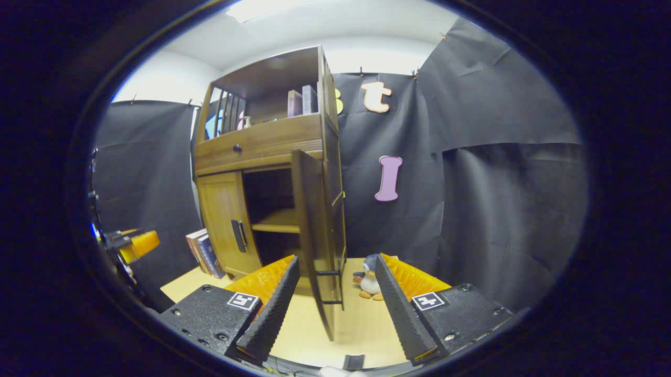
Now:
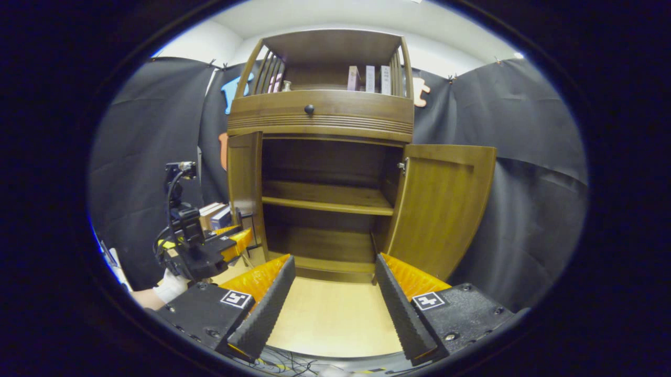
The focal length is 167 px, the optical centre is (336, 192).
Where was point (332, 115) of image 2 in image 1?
[255, 149]
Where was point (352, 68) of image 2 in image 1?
[290, 93]
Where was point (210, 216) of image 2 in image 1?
[197, 238]
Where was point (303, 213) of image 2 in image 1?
[281, 234]
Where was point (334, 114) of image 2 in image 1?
[256, 148]
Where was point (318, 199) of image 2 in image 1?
[267, 222]
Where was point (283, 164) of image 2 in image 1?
[257, 192]
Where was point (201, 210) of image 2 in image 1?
[192, 234]
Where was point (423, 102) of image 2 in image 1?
[386, 107]
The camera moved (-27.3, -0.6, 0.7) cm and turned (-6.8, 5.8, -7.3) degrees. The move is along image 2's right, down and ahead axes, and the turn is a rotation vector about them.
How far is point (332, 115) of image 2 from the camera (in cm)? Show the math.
Same point in image 1: (255, 149)
Lens distortion: too large to triangulate
Estimated depth ≈ 41.6 cm
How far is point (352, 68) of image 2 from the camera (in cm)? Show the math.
Same point in image 1: (290, 93)
Lens distortion: too large to triangulate
Estimated depth ≈ 55.3 cm
